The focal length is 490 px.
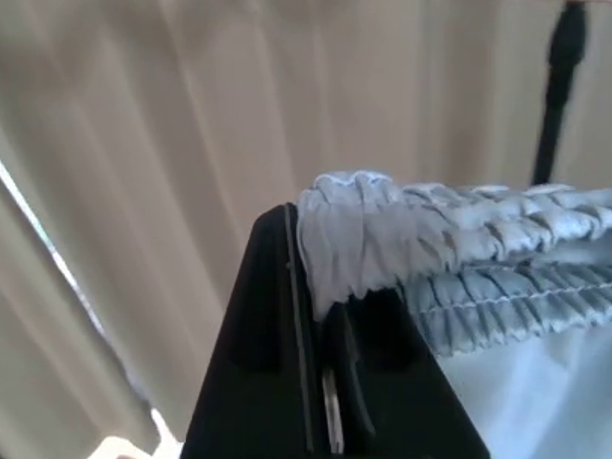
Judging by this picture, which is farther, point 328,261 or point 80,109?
point 80,109

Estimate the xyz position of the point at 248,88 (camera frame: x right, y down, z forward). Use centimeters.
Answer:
(-8.3, -19.9, 70.4)

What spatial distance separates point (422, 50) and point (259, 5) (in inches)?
10.79

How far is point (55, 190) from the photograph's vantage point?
2.225 feet

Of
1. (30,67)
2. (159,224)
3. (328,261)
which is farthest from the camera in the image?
(159,224)

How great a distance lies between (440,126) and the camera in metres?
0.874

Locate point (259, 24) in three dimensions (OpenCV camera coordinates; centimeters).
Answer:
(-6.2, -26.2, 64.5)

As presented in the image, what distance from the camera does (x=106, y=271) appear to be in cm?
79.0

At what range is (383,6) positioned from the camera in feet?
2.386

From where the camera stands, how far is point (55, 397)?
0.935 meters

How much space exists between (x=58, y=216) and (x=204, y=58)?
0.306 meters

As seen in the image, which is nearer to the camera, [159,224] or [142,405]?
[159,224]

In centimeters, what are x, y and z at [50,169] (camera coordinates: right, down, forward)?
(-35.0, -8.3, 66.3)

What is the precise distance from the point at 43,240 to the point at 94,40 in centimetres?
30.0

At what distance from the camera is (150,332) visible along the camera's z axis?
907 mm

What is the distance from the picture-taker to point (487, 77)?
0.846 metres

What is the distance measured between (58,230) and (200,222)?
0.690ft

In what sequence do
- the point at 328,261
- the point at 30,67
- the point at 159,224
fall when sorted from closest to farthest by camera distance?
the point at 328,261
the point at 30,67
the point at 159,224

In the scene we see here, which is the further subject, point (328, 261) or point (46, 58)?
point (46, 58)

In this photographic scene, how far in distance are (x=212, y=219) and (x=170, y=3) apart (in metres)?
0.324

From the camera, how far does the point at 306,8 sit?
0.693 meters

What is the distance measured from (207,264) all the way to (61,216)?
24.4cm

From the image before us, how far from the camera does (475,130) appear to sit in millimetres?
901
